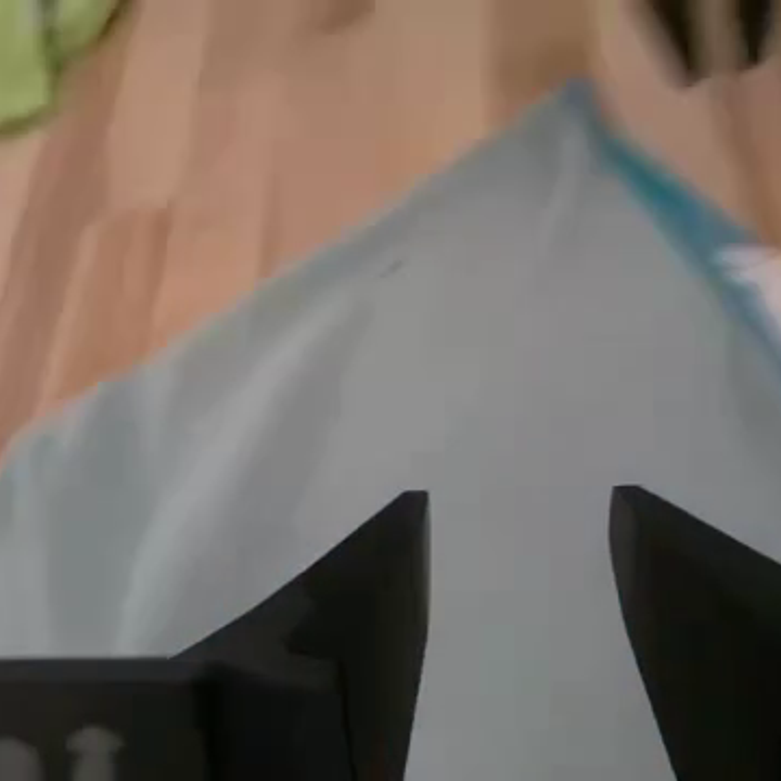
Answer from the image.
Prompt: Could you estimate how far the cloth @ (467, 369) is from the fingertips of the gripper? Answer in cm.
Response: Approximately 11.1 cm

